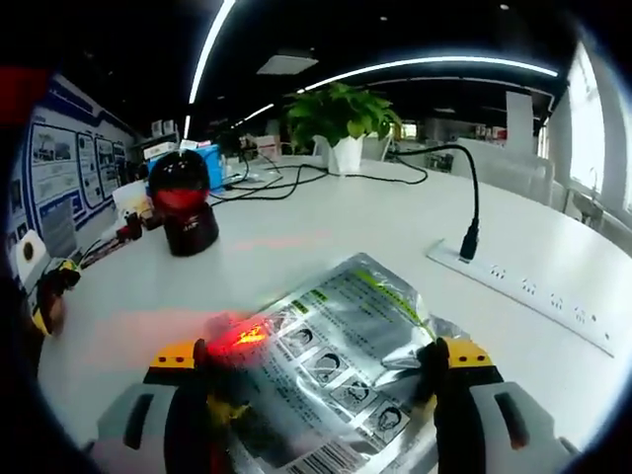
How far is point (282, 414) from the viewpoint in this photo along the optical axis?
0.073 metres

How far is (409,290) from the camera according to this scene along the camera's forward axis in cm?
14.0

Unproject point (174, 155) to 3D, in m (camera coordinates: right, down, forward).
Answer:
(-0.193, -0.110, 0.191)

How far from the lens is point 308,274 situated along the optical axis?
192 millimetres

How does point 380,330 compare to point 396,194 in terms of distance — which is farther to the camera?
point 396,194

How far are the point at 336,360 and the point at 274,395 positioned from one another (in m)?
0.038

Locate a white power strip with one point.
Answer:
(533, 296)

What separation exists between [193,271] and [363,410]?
0.721 ft

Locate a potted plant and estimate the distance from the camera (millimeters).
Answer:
(341, 123), 535 millimeters

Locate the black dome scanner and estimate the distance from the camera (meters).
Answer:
(183,202), 0.210 meters

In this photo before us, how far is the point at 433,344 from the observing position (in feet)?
0.330

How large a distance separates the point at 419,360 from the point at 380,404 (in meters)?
0.032

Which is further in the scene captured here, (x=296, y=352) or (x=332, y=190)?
(x=332, y=190)

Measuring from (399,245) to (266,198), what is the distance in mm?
304

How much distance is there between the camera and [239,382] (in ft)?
0.281

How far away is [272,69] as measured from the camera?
2915 mm

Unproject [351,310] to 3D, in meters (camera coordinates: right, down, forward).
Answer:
(0.014, 0.043, 0.128)

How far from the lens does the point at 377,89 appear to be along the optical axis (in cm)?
411.5

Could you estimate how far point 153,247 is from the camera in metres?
0.264

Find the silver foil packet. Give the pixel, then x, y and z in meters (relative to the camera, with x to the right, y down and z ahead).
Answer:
(341,352), at (0.007, 0.059, 0.103)

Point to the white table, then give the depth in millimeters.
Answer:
[326, 227], 280 millimeters

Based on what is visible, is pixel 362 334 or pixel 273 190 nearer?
pixel 362 334
